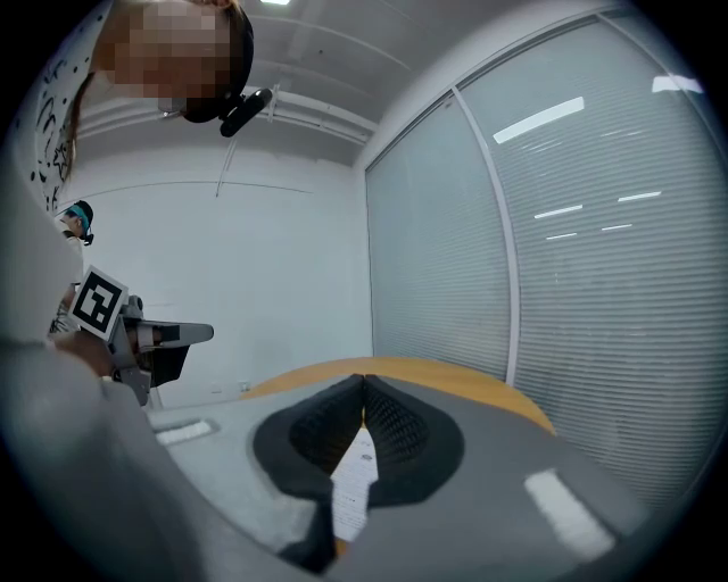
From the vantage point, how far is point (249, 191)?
130.4 cm

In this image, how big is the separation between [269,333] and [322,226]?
110.5cm

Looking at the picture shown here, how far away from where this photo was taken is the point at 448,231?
0.87m

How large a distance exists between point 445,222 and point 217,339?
6.035ft

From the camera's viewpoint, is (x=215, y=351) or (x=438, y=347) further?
(x=215, y=351)

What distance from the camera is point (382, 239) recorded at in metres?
1.39

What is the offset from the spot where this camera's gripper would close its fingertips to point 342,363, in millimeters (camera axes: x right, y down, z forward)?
(-116, 345, 776)

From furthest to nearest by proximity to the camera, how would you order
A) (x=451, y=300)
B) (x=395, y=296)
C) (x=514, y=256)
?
(x=395, y=296) → (x=451, y=300) → (x=514, y=256)

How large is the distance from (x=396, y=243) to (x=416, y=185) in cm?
43.5

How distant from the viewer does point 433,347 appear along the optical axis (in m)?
0.95

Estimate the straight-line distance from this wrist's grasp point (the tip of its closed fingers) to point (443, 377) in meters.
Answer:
0.69

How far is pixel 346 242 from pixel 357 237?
130 mm

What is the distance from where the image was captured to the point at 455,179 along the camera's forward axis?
796 mm

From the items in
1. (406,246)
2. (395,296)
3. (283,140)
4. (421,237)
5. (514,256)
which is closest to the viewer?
(514,256)

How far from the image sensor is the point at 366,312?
1.54 meters

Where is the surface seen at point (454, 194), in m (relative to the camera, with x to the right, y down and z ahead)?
(0.487, -0.522, 0.816)

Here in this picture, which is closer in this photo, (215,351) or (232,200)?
(215,351)

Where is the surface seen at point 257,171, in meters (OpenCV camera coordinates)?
(-1.076, -1.183, 1.345)

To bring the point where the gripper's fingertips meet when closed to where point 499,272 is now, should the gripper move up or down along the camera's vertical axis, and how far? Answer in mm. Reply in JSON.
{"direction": "up", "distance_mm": 129}

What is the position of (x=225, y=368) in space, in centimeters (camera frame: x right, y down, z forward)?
(-115.7, 65.7, 111.6)

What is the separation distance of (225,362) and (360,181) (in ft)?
7.08

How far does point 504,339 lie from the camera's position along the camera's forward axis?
615mm

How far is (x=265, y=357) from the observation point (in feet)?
4.20

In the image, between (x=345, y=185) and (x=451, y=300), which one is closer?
(x=451, y=300)

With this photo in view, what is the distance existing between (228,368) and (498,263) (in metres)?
1.95

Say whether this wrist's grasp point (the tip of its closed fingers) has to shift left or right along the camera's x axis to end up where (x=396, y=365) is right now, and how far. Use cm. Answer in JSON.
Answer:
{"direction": "right", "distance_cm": 16.2}

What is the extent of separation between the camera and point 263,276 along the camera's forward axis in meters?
1.33
